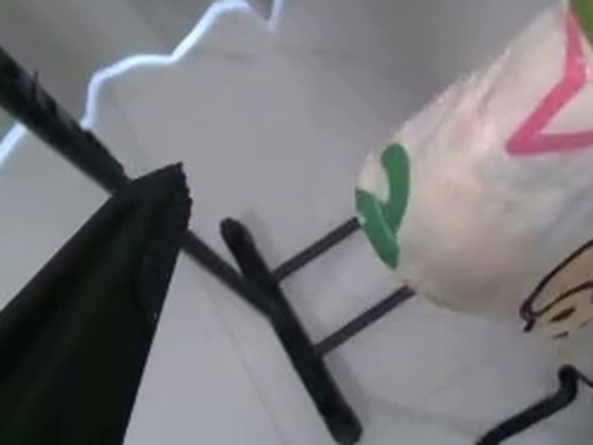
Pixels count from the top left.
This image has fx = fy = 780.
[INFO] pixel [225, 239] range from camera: 127 centimeters
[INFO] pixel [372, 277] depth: 117 centimeters
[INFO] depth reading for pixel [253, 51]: 146 centimeters
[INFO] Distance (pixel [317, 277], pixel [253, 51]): 49 centimeters
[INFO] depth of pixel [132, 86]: 152 centimeters
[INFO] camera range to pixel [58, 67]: 145 centimeters
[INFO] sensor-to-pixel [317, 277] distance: 121 centimeters
